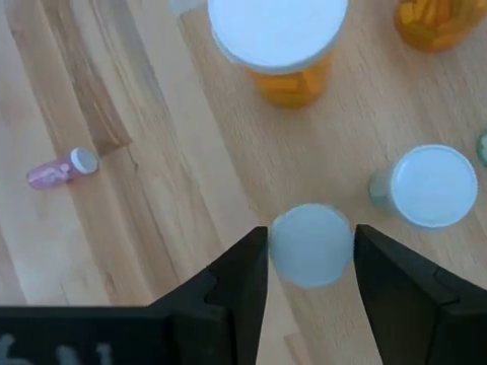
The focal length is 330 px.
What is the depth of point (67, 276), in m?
0.336
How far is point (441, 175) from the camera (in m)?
0.099
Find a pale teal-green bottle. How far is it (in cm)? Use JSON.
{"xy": [309, 244], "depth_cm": 10.1}
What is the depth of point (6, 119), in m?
0.347
